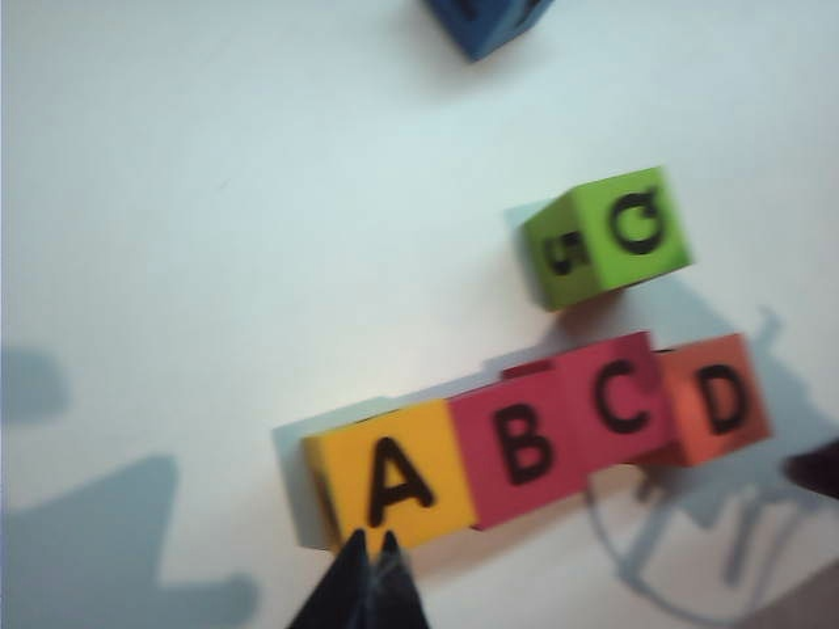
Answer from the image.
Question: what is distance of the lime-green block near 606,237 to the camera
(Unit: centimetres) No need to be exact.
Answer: around 27 cm

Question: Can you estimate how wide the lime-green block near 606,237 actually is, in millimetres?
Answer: around 49 mm

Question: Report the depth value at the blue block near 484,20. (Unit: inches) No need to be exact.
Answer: around 11 in

